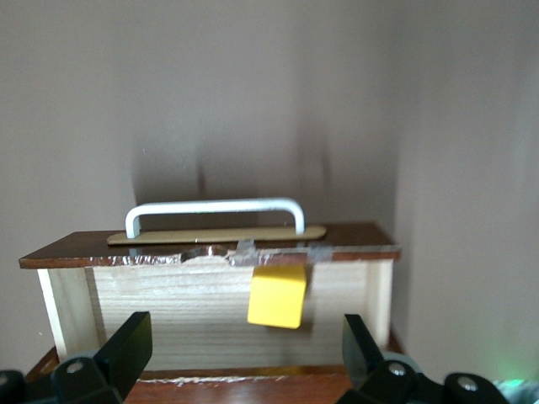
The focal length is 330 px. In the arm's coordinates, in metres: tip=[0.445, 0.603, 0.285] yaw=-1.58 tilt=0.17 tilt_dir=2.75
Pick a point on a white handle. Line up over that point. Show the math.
White handle: at (264, 204)
Spot straight below the gripper: (275, 187)
Offset right in the picture: about -0.003 m
Offset up in the picture: about 0.021 m, ignoring height (the point only appears below the landing spot because of the viewpoint)
Picture right, in the arm's axes = (cos(yaw), sin(yaw)) = (cos(-1.58), sin(-1.58)) = (-0.009, -1.000)
Picture up, in the arm's axes = (-sin(yaw), cos(yaw)) = (1.000, -0.009)
Move = offset right * picture right + offset up * picture up = -0.003 * (-0.009, -1.000) + 0.021 * (1.000, -0.009) = (0.021, 0.003) m
New position = tip + move = (0.445, 0.603) + (0.021, 0.003) = (0.466, 0.606) m
Length of the move = sqrt(0.021^2 + 0.003^2) = 0.021 m
Lined up already (within 0.02 m)? 0.021 >= 0.02, so no
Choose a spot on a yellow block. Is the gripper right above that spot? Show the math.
Yellow block: at (278, 286)
Spot straight below the gripper: (275, 187)
Offset right in the picture: about 0.010 m
Offset up in the picture: about -0.055 m
Picture right, in the arm's axes = (cos(yaw), sin(yaw)) = (cos(-1.58), sin(-1.58)) = (-0.009, -1.000)
Picture up, in the arm's axes = (-sin(yaw), cos(yaw)) = (1.000, -0.009)
Move = offset right * picture right + offset up * picture up = 0.010 * (-0.009, -1.000) + (-0.055) * (1.000, -0.009) = (-0.055, -0.010) m
New position = tip + move = (0.445, 0.603) + (-0.055, -0.010) = (0.390, 0.593) m
Length of the move = sqrt((-0.055)^2 + (-0.010)^2) = 0.056 m
Lined up (within 0.02 m)? 0.056 >= 0.02, so no
